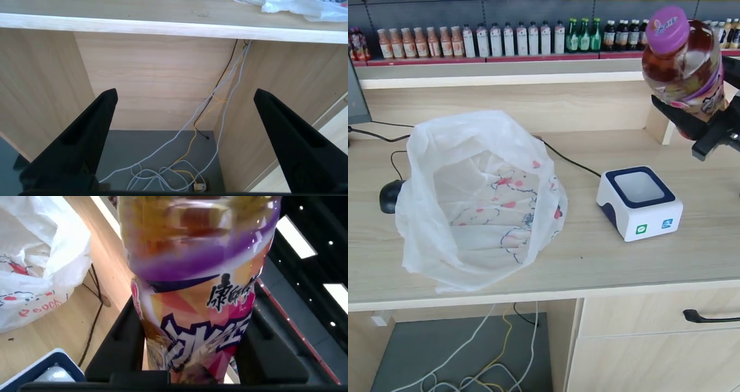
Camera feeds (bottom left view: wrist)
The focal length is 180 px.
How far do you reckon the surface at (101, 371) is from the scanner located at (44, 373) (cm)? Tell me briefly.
Looks like 16.9 cm.
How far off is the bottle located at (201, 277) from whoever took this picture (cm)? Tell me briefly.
6.1 cm.
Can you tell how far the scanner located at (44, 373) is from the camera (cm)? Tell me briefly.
The scanner located at (44, 373) sits about 18.3 cm away.
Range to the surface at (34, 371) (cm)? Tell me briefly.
17.6 cm from the camera.
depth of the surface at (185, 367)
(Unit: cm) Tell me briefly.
Looks like 8.5 cm.
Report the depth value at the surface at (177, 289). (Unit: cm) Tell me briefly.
Roughly 6.5 cm from the viewpoint.
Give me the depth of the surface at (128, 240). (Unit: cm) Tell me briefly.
The surface at (128, 240) sits about 6.5 cm away.
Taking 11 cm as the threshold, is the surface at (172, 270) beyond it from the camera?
No
